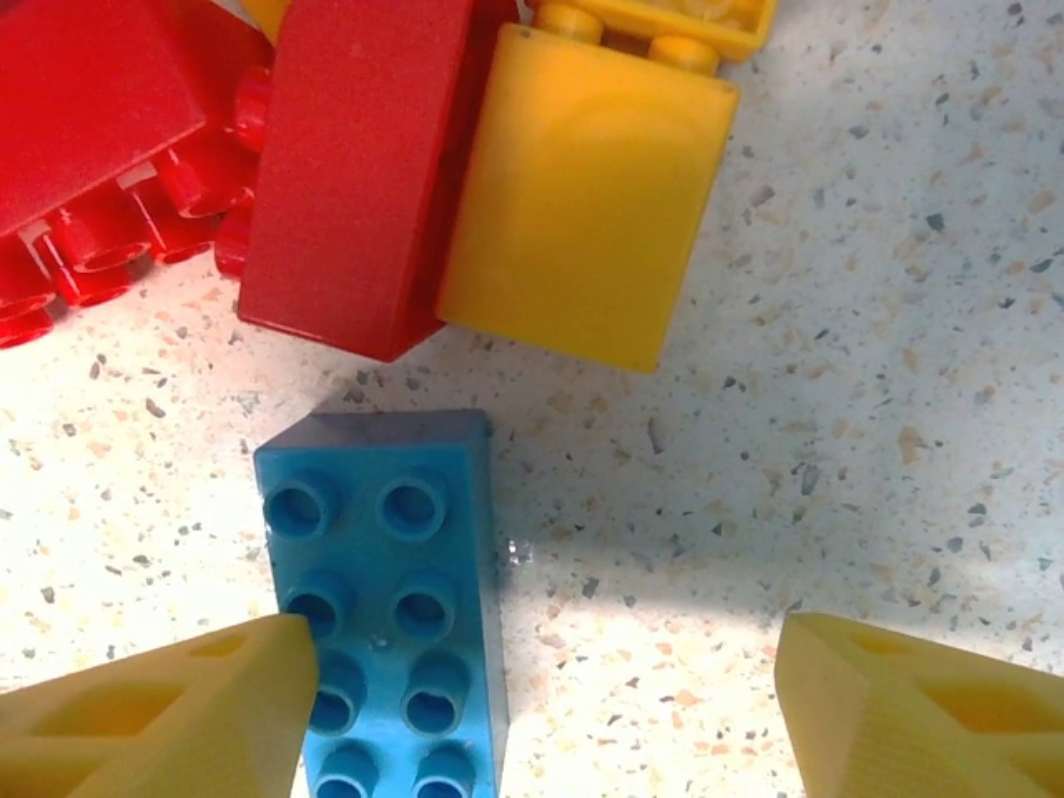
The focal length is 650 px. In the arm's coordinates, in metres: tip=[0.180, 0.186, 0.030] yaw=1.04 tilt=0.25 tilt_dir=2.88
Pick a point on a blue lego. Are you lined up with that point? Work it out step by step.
Blue lego: pixel (383, 615)
Where the gripper would land: (552, 573)
Offset right in the image ≈ -0.025 m
Offset up in the image ≈ 0.001 m
Image right, in the arm's axes = (cos(yaw), sin(yaw)) = (cos(1.04), sin(1.04)) = (0.506, 0.862)
Image up, in the arm's axes = (-sin(yaw), cos(yaw)) = (-0.862, 0.506)
Move = offset right * image right + offset up * image up = -0.025 * (0.506, 0.862) + 0.001 * (-0.862, 0.506) = (-0.014, -0.021) m
New position = tip + move = (0.180, 0.186) + (-0.014, -0.021) = (0.166, 0.165) m
Distance to move = sqrt((-0.014)^2 + (-0.021)^2) = 0.025 m
Lined up (within 0.02 m)? 0.025 >= 0.02, so no
